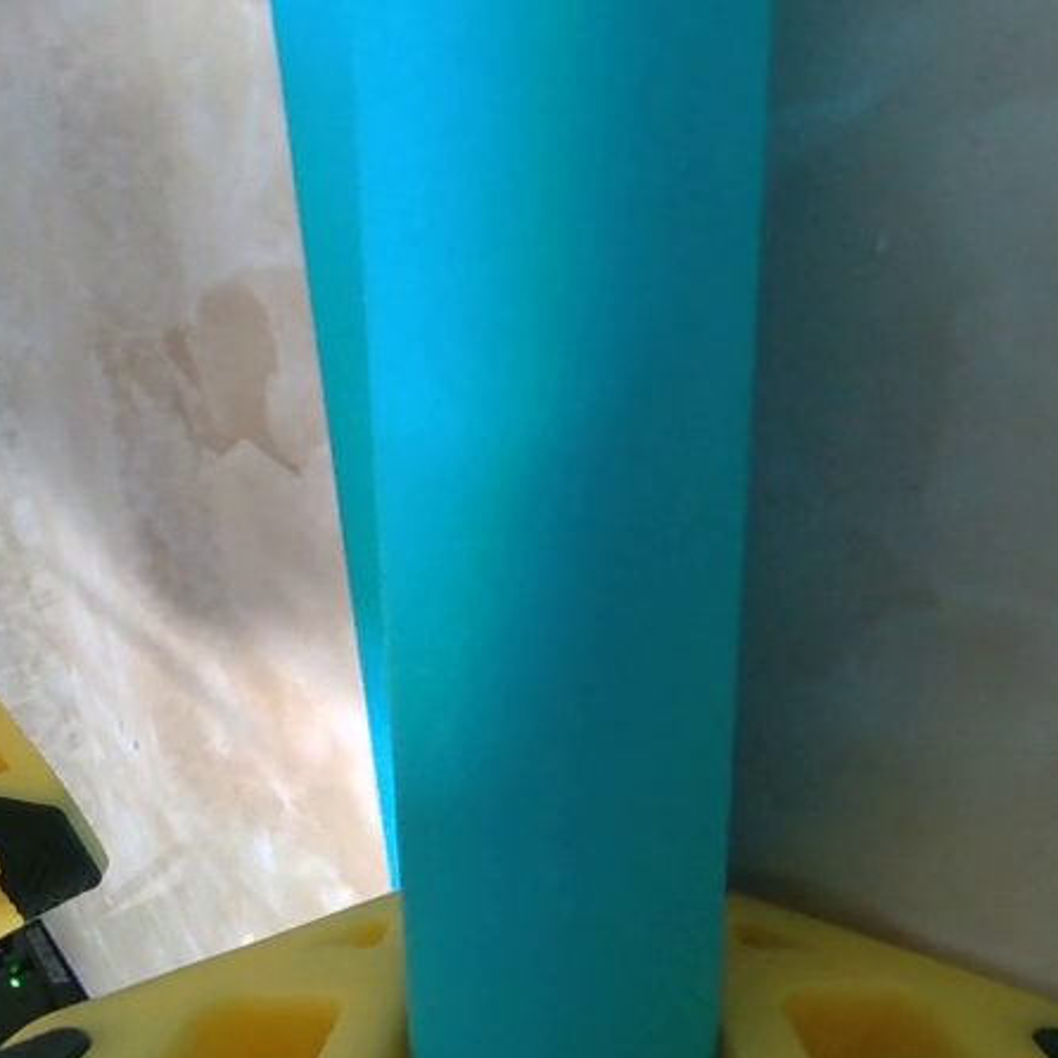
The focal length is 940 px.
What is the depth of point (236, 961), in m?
0.074
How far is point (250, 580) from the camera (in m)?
0.159
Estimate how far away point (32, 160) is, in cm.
18.8
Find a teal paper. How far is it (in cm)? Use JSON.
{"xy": [561, 167], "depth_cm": 4.2}
